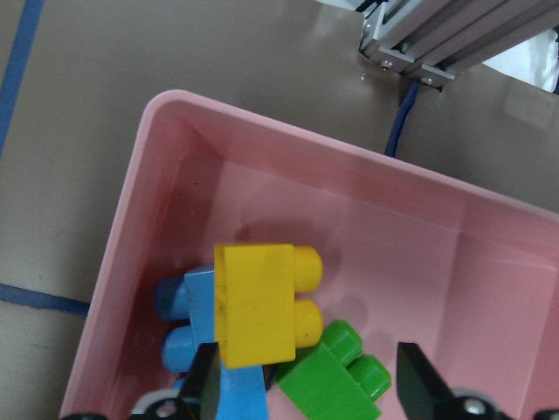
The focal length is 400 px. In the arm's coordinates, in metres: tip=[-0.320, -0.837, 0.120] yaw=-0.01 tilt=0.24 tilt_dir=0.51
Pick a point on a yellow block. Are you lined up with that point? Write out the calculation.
Yellow block: pixel (263, 324)
Spot straight below the gripper: (282, 319)
Gap right in the picture ≈ -0.011 m
Gap up in the picture ≈ -0.002 m
Picture right, in the arm's axes = (cos(yaw), sin(yaw)) = (cos(-0.01), sin(-0.01)) = (1.000, -0.010)
Picture up, in the arm's axes = (-sin(yaw), cos(yaw)) = (0.010, 1.000)
Move = gap right · picture right + gap up · picture up = -0.011 · (1.000, -0.010) + (-0.002) · (0.010, 1.000) = (-0.011, -0.002) m
Goal = tip + move = (-0.320, -0.837) + (-0.011, -0.002) = (-0.331, -0.839) m
Length of the move = √((-0.011)² + (-0.002)²) = 0.011 m
Lined up (within 0.02 m)? 0.011 < 0.02, so yes
